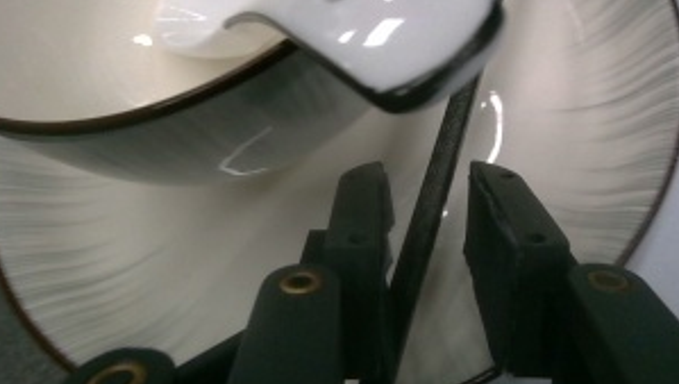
(1) please estimate depth for the white ceramic spoon at (353,12)
In mm, please. Just the number.
Solution: 58
(2) What's the as-the-crow-flies distance from the spot at pixel (641,39) to the white ceramic spoon at (353,12)? In mm, please. Just the number.
Solution: 93
(3) What's the range from the camera to the spot at pixel (334,169)? In mm, please. Just the number.
Solution: 139
(4) Give me the direct distance from the spot at pixel (32,285) to the spot at pixel (232,280). In mm, please. Just the number.
Solution: 45
(5) How far away does the spot at pixel (232,280) sit from the point where this was shot? In mm, please. Just the number.
Solution: 132
(6) the camera and the spot at pixel (641,39) less than 50 mm apart? True or false?
Solution: false
(7) how far apart the spot at pixel (334,169) and the spot at pixel (44,60)
In mm, please. Just the number.
Solution: 75
(8) Which is the more faraway one, the spot at pixel (32,285) or the spot at pixel (26,371)?
Solution: spot at pixel (26,371)
